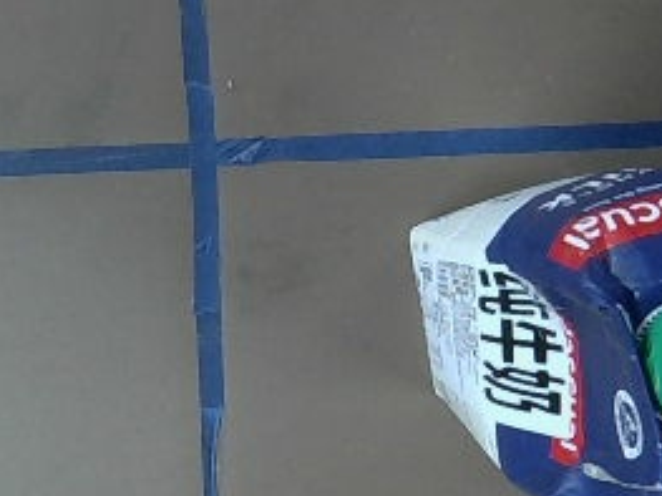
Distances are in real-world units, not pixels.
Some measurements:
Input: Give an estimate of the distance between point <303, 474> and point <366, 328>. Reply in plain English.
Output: Around 6.5 cm.
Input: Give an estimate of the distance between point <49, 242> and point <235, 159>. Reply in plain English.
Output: Around 7.9 cm.
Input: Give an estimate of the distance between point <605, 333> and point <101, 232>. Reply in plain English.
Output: Around 22.6 cm.
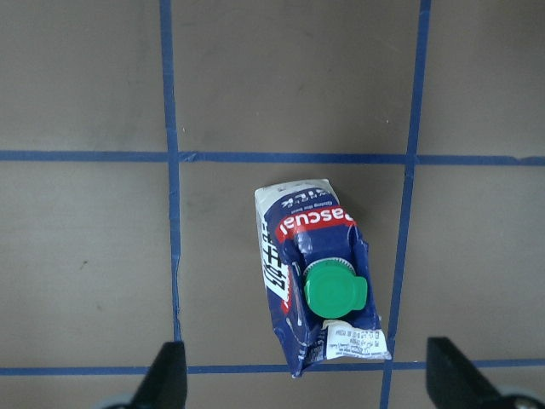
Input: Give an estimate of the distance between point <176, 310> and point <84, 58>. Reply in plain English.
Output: Around 26.3 cm.
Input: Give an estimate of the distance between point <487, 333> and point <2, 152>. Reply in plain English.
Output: Around 54.4 cm.
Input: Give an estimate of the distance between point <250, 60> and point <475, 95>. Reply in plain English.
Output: Around 21.8 cm.
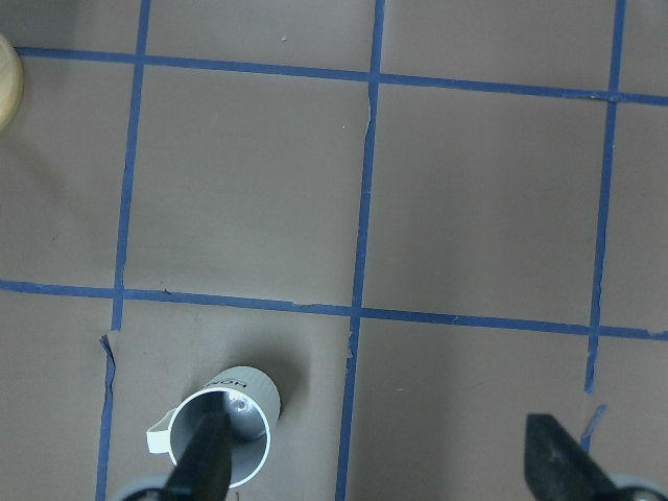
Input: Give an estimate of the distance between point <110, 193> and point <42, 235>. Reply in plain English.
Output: Around 8.1 cm.
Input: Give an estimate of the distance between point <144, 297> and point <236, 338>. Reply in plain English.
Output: Around 10.1 cm.
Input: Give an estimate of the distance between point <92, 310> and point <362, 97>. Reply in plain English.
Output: Around 34.7 cm.
